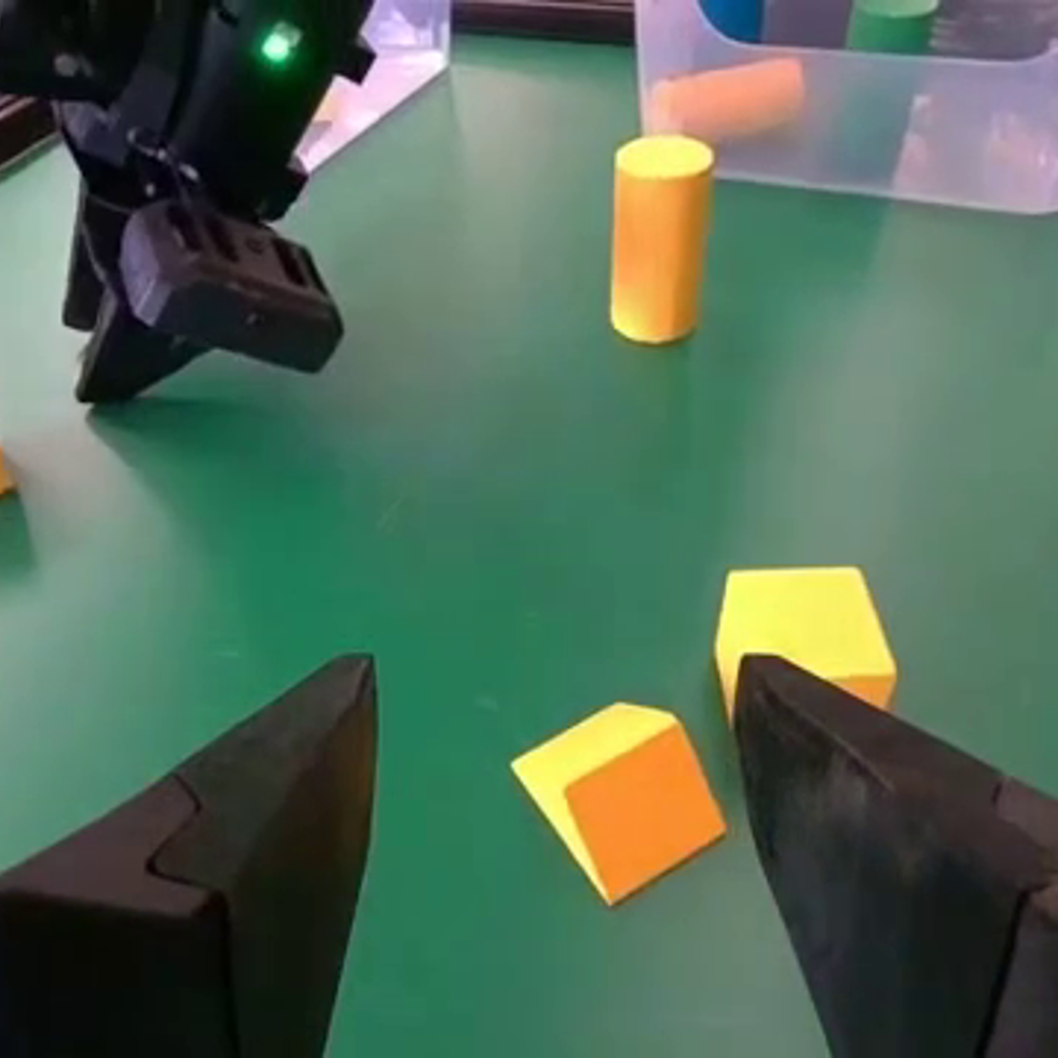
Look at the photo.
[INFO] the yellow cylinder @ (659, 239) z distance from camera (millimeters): 303
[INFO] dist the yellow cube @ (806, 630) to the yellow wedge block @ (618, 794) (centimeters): 5.3
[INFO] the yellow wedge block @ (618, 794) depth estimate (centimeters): 19.3
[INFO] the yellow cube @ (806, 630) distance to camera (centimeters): 20.1
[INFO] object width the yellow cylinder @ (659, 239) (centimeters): 2.9
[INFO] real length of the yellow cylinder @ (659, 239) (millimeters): 66
